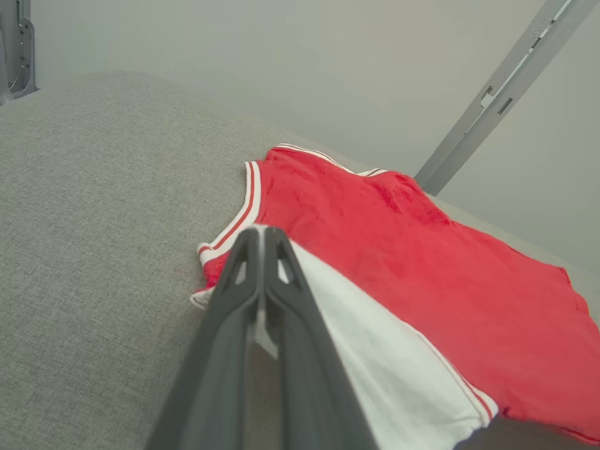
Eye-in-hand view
Q: Kindly provide the distance between point (33,401) and point (287,106). Give it in cm. Number only.
A: 73.1
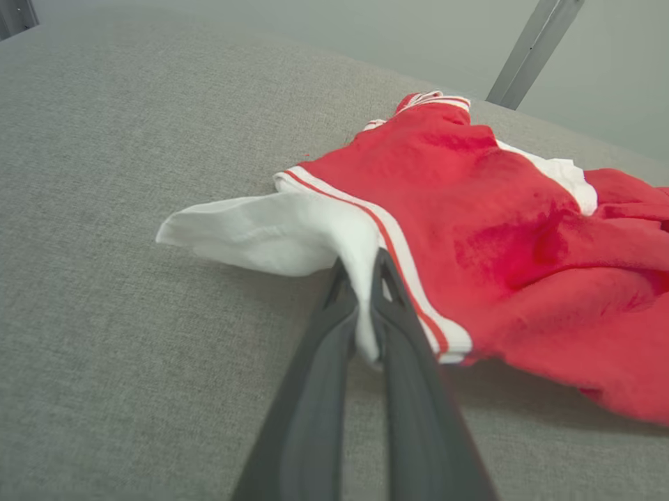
Q: Kindly provide the distance between point (254,401) and point (647,115). Give it in cm. Number only.
A: 93.0
